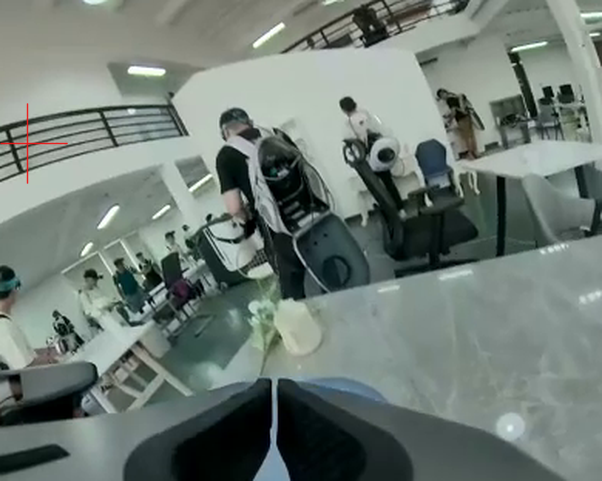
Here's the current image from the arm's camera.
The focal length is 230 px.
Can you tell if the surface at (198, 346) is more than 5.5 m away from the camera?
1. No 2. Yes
1.
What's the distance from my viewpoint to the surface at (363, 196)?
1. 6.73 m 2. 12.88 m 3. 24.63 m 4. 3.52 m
4.
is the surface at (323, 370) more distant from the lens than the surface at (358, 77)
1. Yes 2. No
2.
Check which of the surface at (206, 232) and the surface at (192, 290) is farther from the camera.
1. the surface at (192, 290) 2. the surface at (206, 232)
2.
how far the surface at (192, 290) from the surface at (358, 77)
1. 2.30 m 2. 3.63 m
2.
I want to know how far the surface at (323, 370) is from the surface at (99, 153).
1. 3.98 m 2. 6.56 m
1.
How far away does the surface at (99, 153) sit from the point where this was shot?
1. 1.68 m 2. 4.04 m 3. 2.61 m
3.
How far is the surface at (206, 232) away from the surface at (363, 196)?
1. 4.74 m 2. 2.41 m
2.
